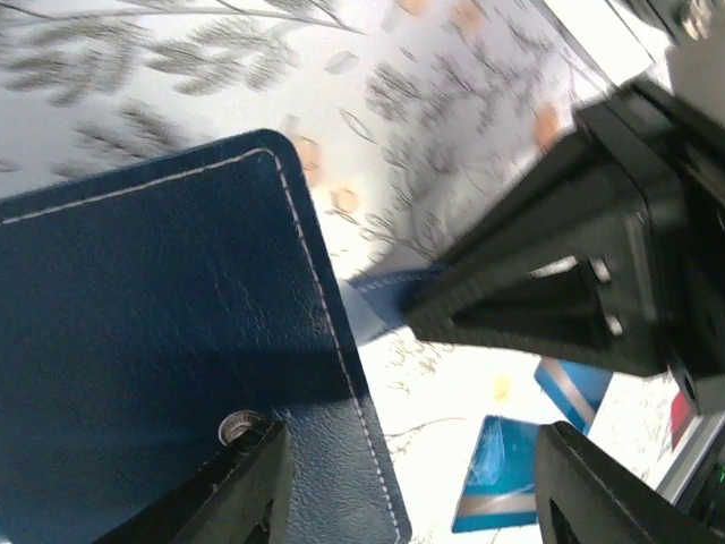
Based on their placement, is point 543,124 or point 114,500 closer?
point 114,500

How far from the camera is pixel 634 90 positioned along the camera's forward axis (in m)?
0.154

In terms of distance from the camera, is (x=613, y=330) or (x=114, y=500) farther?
(x=613, y=330)

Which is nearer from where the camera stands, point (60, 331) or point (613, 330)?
point (60, 331)

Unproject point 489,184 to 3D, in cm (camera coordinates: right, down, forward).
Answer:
(5.2, -3.6, 19.5)

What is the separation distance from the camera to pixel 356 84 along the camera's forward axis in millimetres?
149

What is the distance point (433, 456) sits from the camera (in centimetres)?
19.7

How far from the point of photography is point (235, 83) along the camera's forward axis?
0.127 m

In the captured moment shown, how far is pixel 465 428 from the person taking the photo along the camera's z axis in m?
0.208

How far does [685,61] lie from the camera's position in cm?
12.4

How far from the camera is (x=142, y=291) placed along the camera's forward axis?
0.327 feet

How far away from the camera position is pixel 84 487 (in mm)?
105

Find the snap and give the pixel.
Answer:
(242,426)

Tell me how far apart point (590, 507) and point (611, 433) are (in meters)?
0.292

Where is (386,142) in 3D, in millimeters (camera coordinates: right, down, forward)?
(8, -42, 160)

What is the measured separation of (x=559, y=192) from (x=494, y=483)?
154 mm

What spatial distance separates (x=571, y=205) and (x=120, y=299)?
0.109m
